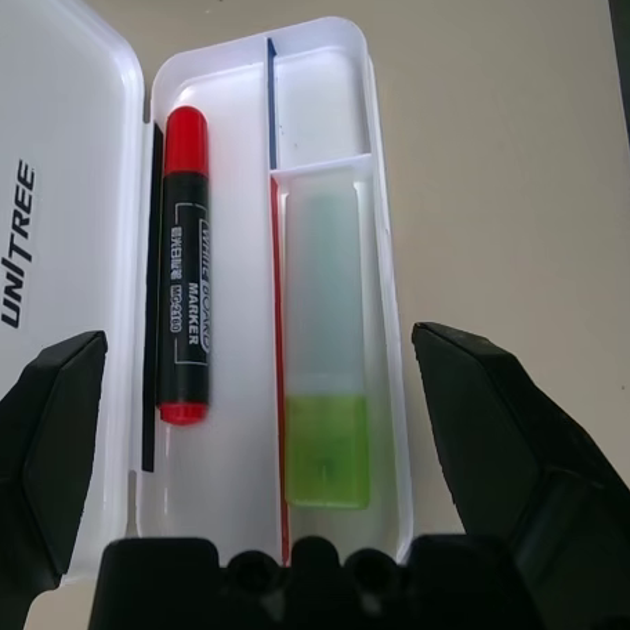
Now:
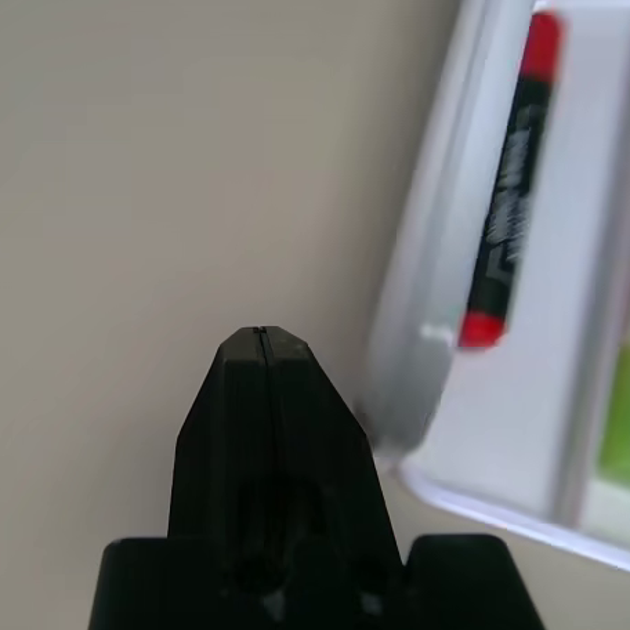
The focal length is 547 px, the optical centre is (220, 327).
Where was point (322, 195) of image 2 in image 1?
hidden
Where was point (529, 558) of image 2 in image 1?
hidden
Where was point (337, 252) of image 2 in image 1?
hidden
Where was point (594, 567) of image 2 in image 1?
hidden
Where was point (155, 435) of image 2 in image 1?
out of view
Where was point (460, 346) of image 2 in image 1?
[176, 426]
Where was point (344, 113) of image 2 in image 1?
hidden
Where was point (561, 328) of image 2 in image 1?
[248, 387]
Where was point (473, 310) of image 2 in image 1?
[170, 398]
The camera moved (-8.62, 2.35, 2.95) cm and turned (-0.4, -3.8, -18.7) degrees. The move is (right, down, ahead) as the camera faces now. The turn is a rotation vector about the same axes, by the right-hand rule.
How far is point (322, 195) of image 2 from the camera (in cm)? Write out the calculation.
In image 1: hidden, so can't triangulate
Depth by eye: about 20.2 cm
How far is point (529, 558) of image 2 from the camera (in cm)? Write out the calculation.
In image 1: hidden, so can't triangulate
Depth by eye: about 14.4 cm
